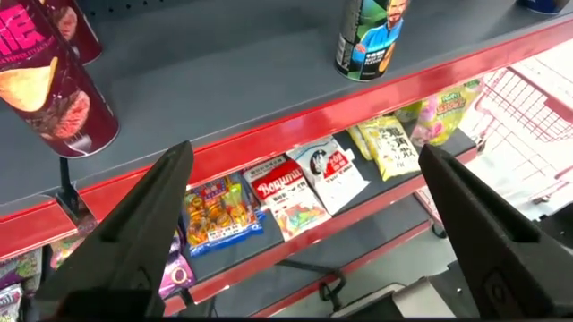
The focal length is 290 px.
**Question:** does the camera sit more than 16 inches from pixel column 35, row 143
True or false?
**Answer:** False

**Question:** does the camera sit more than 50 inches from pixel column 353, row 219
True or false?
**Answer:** False

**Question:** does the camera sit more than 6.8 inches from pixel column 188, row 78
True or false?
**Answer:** True

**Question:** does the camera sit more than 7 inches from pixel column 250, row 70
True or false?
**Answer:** True

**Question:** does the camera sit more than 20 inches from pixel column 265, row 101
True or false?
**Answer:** False

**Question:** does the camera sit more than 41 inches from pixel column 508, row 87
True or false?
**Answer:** False

